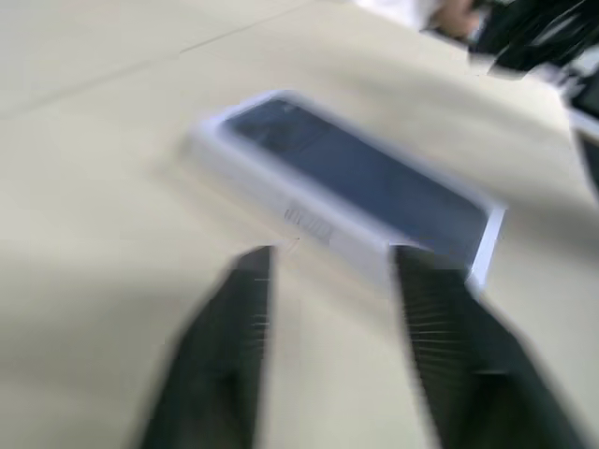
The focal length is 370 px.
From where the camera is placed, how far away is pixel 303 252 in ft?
0.642

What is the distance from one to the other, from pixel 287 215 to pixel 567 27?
7.28 inches

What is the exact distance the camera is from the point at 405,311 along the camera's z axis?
9.1 cm

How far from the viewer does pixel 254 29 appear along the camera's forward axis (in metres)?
0.405

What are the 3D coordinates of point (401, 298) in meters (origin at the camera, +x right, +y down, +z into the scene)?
(0.027, 0.019, 0.096)

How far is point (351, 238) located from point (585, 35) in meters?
0.173

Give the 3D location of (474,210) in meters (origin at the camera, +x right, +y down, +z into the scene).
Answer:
(0.111, -0.010, 0.232)

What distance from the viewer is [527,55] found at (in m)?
0.204

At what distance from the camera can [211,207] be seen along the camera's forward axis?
0.669 ft

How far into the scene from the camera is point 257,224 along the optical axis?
0.203 m

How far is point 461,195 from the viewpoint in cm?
24.0

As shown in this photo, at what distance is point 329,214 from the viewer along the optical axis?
7.65 inches

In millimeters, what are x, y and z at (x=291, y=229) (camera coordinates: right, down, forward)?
(-4, 1, 205)

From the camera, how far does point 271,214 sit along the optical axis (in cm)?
21.0
